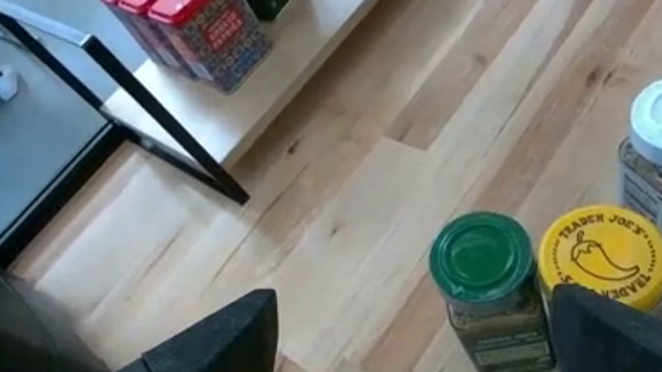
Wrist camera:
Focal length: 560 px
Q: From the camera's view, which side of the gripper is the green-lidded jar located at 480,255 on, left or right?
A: Right.
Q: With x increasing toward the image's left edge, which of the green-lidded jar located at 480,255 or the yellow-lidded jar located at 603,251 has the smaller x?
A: The yellow-lidded jar.
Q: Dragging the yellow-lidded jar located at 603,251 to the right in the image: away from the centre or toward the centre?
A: Away from the centre.
